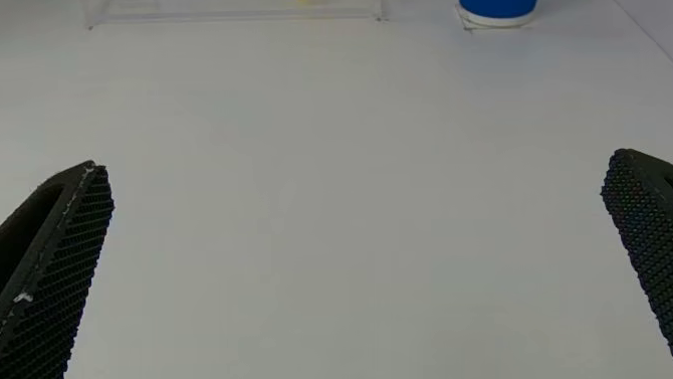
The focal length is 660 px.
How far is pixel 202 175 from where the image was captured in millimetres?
358

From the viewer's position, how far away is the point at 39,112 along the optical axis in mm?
412

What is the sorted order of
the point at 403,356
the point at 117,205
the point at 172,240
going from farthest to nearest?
the point at 117,205
the point at 172,240
the point at 403,356

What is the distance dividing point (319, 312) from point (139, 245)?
97 millimetres

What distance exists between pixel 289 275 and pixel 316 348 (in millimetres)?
43

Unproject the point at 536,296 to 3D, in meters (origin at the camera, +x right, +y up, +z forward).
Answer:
(0.087, -0.047, 0.290)

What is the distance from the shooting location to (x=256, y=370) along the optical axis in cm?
25.7

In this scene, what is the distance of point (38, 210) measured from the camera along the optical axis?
105mm

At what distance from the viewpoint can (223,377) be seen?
0.254 meters

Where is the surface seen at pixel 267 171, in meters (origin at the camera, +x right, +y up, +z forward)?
(-0.039, 0.010, 0.361)

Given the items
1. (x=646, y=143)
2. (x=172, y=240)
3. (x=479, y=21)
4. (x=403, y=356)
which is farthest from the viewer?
(x=479, y=21)

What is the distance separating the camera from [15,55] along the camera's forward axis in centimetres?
47.4

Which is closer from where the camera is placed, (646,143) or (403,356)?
(403,356)

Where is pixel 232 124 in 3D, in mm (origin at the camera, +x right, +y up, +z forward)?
(-64, 40, 399)

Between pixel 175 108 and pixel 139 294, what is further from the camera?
pixel 175 108

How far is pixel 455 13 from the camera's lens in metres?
0.531

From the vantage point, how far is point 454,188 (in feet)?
1.151

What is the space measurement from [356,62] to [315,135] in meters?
0.096

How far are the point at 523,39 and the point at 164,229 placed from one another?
1.022ft

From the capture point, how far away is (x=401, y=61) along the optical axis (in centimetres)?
46.5

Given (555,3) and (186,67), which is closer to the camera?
(186,67)

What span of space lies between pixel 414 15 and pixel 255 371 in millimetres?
356

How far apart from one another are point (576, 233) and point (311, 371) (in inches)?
5.93
